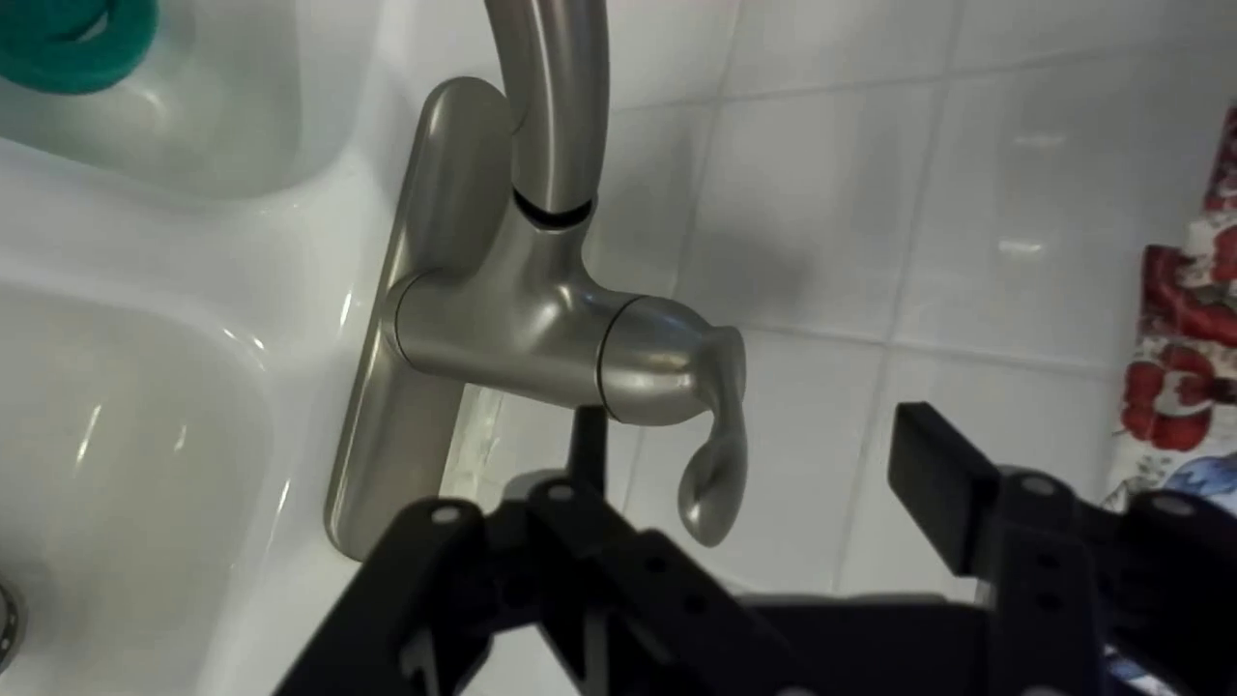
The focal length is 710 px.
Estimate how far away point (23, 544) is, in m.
0.42
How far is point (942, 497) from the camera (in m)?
0.14
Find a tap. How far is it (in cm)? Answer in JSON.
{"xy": [508, 325], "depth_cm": 28.4}
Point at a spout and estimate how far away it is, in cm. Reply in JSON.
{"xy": [552, 35], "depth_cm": 18.8}
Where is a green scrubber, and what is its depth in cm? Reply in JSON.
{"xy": [66, 59], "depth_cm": 38.0}
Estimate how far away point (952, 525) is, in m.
0.14
